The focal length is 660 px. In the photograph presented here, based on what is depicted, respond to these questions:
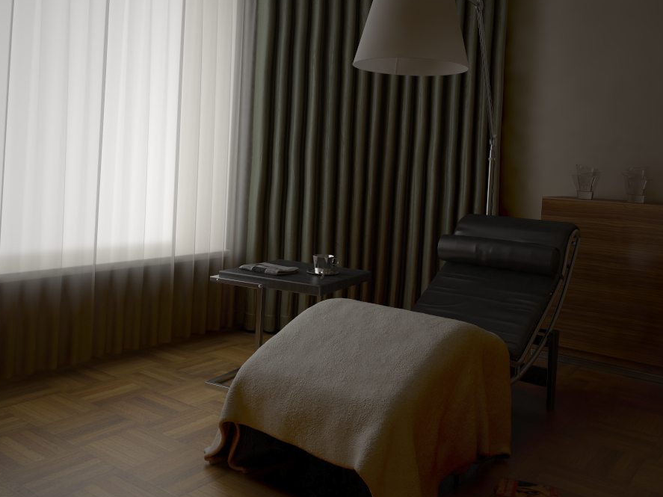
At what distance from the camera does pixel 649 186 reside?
344 centimetres

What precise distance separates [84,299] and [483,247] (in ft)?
6.12

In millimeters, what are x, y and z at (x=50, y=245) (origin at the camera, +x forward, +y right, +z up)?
(2974, -1247, 16)

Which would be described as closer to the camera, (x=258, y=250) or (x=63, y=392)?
(x=63, y=392)

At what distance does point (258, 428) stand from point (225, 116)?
2060 millimetres

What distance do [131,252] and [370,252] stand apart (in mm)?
1408

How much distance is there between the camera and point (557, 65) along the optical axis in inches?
156

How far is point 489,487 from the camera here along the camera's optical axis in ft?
7.26

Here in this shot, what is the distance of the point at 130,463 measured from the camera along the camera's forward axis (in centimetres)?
227

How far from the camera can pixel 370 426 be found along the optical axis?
1876mm

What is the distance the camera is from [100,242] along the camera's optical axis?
10.5 feet

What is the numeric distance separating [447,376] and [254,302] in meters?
2.03

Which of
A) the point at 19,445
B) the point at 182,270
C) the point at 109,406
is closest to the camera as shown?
the point at 19,445

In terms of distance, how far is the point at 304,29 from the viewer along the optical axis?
3.73 meters

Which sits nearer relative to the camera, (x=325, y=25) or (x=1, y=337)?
(x=1, y=337)

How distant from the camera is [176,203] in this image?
3467 mm

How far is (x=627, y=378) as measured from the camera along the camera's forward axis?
343 cm

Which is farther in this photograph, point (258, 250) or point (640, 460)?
point (258, 250)

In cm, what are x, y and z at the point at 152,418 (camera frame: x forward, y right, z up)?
(265, -69, -65)

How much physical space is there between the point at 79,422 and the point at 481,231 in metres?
1.95

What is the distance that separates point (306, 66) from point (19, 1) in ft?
5.32

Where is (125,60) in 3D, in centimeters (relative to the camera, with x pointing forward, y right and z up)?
(314, -100, 91)

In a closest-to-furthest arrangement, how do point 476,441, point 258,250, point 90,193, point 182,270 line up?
point 476,441, point 90,193, point 182,270, point 258,250
